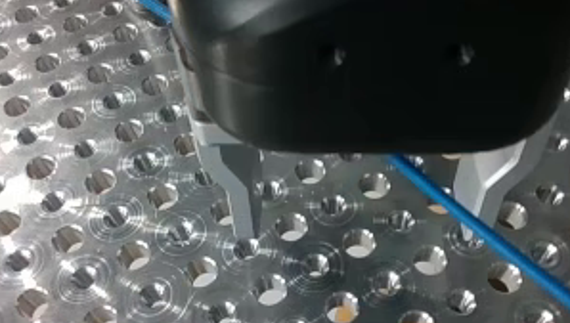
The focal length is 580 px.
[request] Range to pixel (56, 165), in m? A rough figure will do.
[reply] 0.19 m
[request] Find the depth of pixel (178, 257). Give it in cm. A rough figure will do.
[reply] 16 cm
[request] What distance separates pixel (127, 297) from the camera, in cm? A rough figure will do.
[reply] 16 cm
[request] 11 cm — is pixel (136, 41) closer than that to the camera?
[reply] no
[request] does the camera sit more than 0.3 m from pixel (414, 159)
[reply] no
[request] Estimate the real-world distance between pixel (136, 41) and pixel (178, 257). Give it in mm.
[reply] 89 mm
